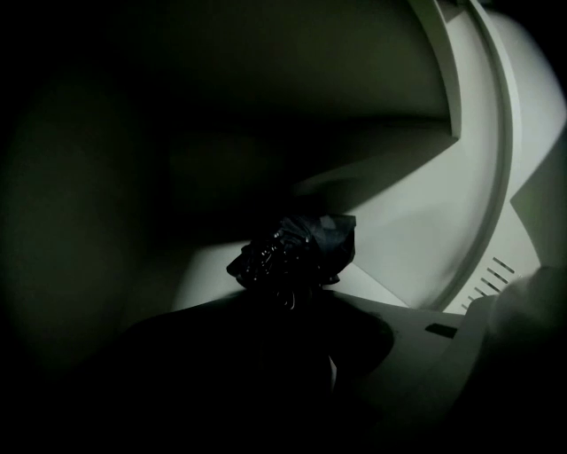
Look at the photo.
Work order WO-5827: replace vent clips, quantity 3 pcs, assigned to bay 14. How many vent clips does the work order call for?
3 pcs

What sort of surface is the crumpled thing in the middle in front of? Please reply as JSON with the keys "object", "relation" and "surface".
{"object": "crumpled dark object", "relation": "in front of", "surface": "pale smooth surface"}

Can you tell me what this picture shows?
It is a dim view of a crumpled, shiny dark object in front of a pale, curved surface with a few narrow slots, with deep shadow over much of the scene.

Point (205, 245) vs point (374, 292): how much deeper into the scene is the first? Reply in plain English.
Point (205, 245) is 5.9 cm farther back.

